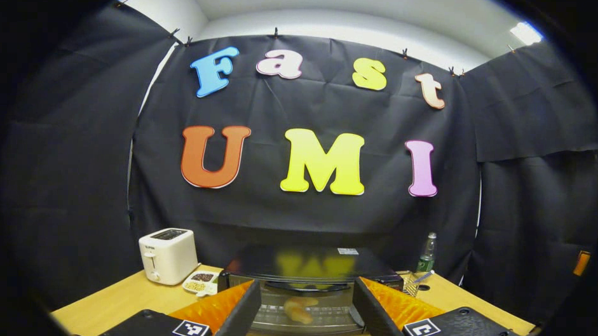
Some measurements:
Q: Depth reading at the spot at x=227, y=255, in centimetres? No need to be exact.
A: 71
Q: Could you check if the spot at x=443, y=171 is closer to the camera than 37 centimetres? Answer yes or no.
A: no
Q: If I drew a straight line from the spot at x=258, y=104 to the spot at x=289, y=147, how long would it be, in centimetres? No need to be exact.
A: 26
Q: Estimate the distance between the camera and the spot at x=181, y=72. Answer in centimetres. No need to be exact.
A: 83
Q: Give an estimate of the distance between the spot at x=227, y=255 and the spot at x=443, y=171. Answer in centimetres. No need to be exact.
A: 107
